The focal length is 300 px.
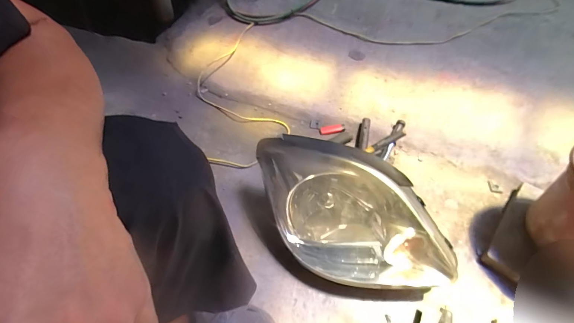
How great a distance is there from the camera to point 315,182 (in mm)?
644

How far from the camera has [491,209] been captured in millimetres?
766

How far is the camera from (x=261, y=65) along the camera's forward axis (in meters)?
1.051

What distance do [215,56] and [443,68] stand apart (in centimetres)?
79.0

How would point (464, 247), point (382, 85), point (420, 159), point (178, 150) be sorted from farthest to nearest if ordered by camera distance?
point (382, 85), point (420, 159), point (464, 247), point (178, 150)

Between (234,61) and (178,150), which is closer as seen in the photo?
(178,150)

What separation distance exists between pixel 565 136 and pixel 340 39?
76.3 cm

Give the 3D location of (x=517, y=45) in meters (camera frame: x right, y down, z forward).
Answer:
(0.825, -0.413, 1.055)

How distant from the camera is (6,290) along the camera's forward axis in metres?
0.120

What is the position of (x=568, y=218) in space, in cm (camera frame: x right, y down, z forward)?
(55.9, 11.3, 58.6)

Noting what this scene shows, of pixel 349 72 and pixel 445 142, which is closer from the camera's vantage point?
pixel 445 142

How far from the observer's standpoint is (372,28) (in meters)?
1.119

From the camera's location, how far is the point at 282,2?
114.9cm

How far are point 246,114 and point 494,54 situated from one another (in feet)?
2.932

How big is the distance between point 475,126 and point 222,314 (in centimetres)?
88.5

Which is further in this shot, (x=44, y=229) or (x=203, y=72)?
(x=203, y=72)

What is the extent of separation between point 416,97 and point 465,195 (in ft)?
1.151

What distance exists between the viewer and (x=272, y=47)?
3.487 ft

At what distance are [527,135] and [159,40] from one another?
1337mm

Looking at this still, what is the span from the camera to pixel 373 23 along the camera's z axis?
1.123m

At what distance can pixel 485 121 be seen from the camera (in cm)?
92.0

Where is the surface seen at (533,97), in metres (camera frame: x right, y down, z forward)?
(0.808, -0.210, 0.967)

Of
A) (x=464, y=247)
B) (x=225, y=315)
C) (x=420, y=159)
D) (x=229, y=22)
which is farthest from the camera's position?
(x=229, y=22)
